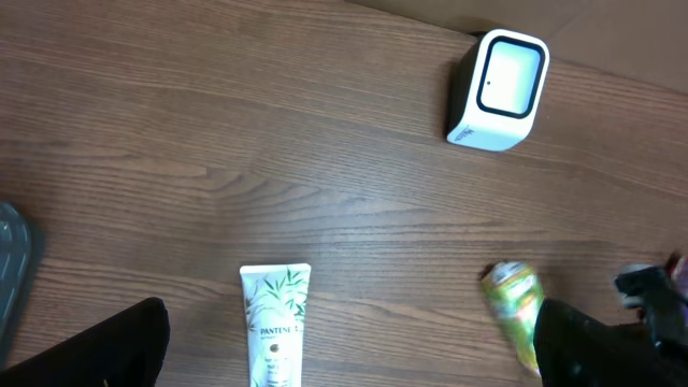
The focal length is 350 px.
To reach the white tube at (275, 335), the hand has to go left.
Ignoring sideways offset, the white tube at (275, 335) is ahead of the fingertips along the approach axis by 19 cm.
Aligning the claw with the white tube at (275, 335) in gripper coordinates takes 7 cm to the left and 22 cm down.
